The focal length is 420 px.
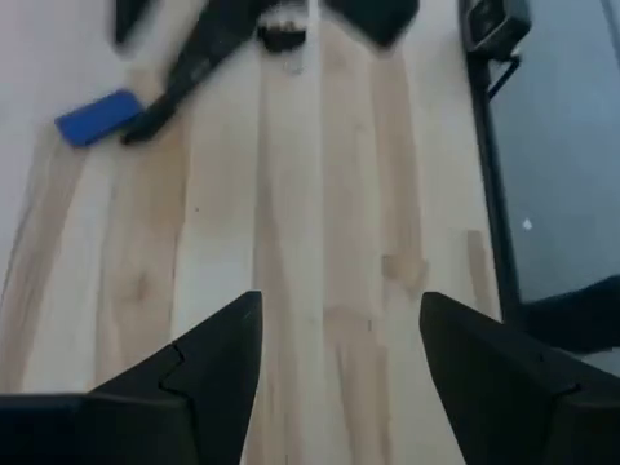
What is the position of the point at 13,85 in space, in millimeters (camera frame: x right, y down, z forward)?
(-175, -87, 244)

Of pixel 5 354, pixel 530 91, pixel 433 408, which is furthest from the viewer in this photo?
pixel 530 91

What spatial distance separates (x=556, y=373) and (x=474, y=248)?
0.930 ft

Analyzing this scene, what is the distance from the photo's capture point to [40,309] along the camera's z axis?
0.217m

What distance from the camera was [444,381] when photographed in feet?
0.300

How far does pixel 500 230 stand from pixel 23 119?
34.7 centimetres

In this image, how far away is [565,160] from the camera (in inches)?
16.88

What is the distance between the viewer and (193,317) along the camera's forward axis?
242 millimetres

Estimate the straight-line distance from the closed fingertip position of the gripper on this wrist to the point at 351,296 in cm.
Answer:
17.5

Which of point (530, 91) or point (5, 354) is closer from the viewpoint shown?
point (5, 354)

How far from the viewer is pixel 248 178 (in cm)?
27.9

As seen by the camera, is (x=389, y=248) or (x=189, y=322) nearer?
(x=189, y=322)

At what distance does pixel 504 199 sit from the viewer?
0.354 m

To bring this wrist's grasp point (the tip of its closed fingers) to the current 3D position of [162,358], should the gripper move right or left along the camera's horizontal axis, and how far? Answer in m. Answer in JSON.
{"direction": "left", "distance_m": 0.034}

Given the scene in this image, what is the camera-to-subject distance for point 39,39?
0.257 meters

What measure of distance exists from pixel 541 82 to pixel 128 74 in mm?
421

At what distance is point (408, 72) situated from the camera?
360 millimetres

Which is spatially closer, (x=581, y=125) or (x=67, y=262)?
(x=67, y=262)

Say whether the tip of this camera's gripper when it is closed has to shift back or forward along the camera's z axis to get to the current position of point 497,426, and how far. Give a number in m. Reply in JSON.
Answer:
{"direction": "back", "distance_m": 0.038}

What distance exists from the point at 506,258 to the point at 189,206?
0.821ft

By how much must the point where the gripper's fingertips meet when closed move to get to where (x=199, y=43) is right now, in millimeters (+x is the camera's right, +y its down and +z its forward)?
(-61, -109, 86)

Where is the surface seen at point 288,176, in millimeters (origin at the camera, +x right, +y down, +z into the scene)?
(-15, -39, 290)

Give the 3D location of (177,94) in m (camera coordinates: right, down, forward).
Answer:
(-0.088, -0.092, 0.278)

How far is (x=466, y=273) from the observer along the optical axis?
0.322 meters

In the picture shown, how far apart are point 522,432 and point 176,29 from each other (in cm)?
31.4

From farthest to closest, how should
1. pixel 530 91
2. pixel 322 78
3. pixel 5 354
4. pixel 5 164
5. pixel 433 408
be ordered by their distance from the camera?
pixel 530 91 → pixel 322 78 → pixel 433 408 → pixel 5 164 → pixel 5 354

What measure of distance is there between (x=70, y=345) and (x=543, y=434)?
226 millimetres
